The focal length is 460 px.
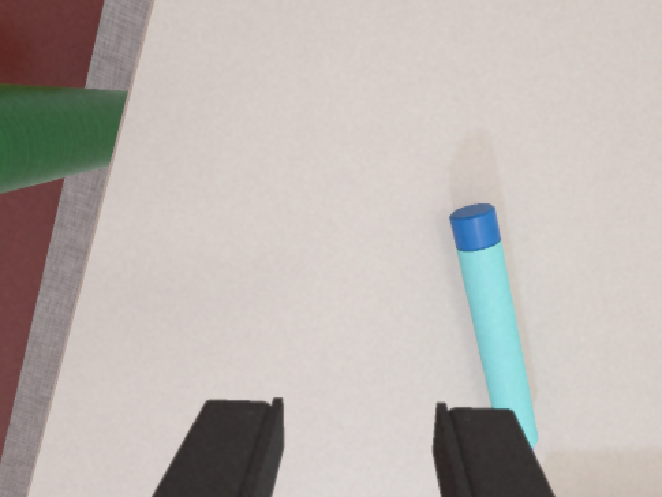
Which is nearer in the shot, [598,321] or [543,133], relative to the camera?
[543,133]

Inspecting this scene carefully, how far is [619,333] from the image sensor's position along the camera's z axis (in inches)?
8.03

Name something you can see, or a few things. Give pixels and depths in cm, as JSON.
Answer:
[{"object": "marker", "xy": [493, 311], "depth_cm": 18.4}]

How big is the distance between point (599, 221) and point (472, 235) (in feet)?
0.200

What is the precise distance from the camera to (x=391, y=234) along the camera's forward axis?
196mm

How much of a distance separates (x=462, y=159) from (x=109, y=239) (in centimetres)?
15.0

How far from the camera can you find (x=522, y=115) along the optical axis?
179 mm

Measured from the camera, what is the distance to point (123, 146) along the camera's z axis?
0.191 metres

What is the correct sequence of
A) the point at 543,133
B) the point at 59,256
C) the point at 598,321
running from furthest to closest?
the point at 59,256 > the point at 598,321 > the point at 543,133

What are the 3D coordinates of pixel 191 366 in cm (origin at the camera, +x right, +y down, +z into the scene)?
(-6.4, 5.5, 21.9)

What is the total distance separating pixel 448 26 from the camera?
0.172 m

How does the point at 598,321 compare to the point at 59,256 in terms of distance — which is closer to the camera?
the point at 598,321

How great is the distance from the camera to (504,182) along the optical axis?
0.187 m

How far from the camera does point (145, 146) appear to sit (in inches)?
7.51

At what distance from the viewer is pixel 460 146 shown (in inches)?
7.24

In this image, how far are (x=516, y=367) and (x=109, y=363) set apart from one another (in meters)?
0.183

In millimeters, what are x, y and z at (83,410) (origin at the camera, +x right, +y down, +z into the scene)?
(-117, 78, 229)

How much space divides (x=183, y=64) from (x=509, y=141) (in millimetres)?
129
